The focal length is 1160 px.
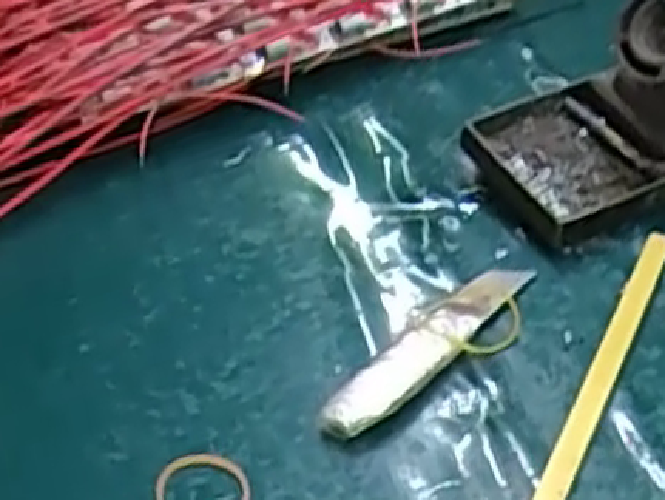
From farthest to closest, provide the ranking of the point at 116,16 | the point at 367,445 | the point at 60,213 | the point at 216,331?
the point at 116,16 > the point at 60,213 > the point at 216,331 > the point at 367,445

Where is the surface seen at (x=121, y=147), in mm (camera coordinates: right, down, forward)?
(-94, -45, 511)

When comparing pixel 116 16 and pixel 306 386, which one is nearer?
pixel 306 386

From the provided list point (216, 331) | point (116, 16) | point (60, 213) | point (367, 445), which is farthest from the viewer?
point (116, 16)

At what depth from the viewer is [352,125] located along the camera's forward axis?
20.90 inches

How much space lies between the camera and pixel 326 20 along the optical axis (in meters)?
0.559

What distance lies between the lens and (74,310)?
0.446 metres

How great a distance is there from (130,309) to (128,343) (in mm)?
18

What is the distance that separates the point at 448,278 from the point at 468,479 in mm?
99

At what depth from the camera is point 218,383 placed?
41.2cm

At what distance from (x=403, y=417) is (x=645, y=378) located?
85 mm

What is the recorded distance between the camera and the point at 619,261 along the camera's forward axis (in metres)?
0.449

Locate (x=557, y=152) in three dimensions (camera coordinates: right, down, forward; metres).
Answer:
(0.095, -0.041, 0.486)

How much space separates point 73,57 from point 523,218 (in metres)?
0.221

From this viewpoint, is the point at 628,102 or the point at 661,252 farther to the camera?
the point at 628,102

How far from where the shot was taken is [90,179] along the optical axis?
50.7cm

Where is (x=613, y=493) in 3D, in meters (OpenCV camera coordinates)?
(0.088, 0.076, 0.362)

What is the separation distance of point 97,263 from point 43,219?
4.3cm

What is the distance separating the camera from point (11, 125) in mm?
496

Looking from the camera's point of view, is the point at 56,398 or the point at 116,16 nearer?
the point at 56,398

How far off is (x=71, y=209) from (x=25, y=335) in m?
0.077

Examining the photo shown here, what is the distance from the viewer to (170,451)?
38.9 centimetres

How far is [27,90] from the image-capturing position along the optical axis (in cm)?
52.1
